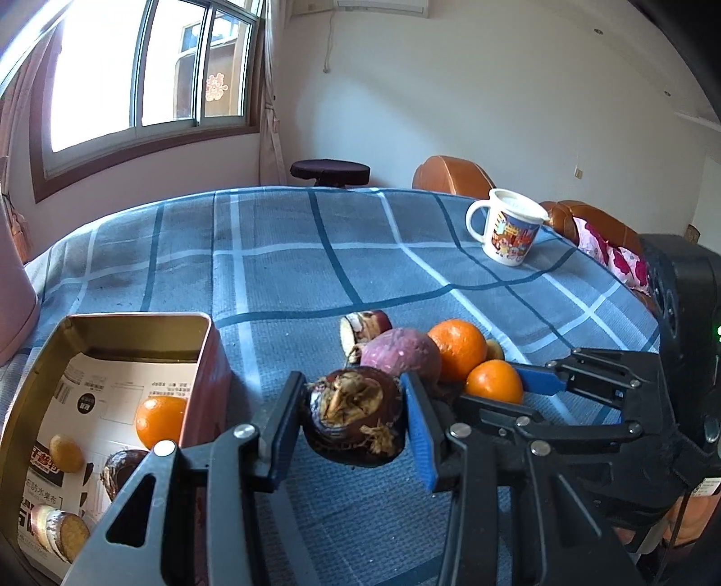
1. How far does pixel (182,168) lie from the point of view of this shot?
approx. 115.8 centimeters
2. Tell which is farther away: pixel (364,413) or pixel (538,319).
pixel (538,319)
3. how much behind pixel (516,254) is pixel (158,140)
approx. 54.4 centimeters
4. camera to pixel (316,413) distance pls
approx. 9.5 centimeters
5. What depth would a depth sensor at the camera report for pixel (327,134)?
approx. 205.0 centimeters
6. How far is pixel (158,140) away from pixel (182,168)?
approx. 26.1 centimeters
